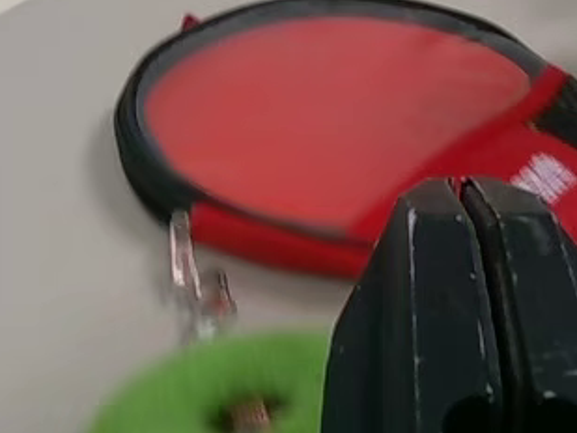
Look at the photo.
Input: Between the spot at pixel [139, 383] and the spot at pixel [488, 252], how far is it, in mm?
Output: Approximately 147 mm.
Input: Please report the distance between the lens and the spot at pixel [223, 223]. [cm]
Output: Approximately 26.4 cm.
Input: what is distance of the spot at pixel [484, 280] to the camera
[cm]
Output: Approximately 6.9 cm.
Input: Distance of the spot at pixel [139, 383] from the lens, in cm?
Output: Approximately 20.2 cm.
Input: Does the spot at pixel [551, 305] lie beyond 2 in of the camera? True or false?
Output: True.
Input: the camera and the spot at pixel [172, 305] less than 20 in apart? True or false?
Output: True.
